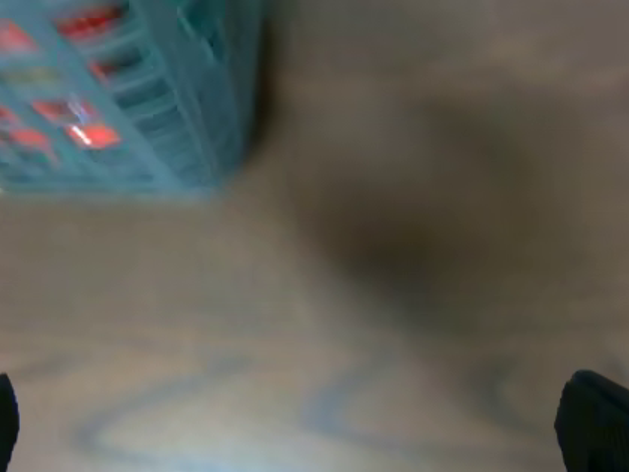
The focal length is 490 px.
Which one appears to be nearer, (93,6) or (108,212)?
(93,6)

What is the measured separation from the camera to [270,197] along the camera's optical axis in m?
0.332

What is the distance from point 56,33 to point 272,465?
24.1cm

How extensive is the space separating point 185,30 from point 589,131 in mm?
286

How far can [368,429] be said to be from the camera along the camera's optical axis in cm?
28.2

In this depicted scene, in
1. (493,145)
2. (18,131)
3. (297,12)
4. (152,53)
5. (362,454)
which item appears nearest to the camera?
(152,53)

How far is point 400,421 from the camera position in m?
0.283

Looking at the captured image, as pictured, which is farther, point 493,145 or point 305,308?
point 493,145

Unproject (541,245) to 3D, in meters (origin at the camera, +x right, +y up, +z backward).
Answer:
(0.143, -0.006, -0.313)

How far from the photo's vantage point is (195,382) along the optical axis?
0.965ft

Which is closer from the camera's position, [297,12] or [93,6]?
[93,6]

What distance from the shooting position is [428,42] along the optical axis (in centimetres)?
36.7

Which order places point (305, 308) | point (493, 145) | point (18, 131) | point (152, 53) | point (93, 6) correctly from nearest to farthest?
point (93, 6) < point (152, 53) < point (18, 131) < point (305, 308) < point (493, 145)

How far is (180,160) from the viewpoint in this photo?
0.247 m

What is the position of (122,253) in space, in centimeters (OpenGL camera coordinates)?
(-13.0, -1.2, -32.3)

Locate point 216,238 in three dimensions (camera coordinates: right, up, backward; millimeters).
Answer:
(-66, -2, -324)

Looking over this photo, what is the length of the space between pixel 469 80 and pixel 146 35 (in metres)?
0.264

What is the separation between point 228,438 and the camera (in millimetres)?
283

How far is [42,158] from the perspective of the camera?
0.773 feet

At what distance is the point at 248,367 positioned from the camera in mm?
296

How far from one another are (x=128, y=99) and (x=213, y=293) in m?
0.157

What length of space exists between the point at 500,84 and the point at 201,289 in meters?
0.253

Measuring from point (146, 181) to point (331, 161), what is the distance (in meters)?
0.127
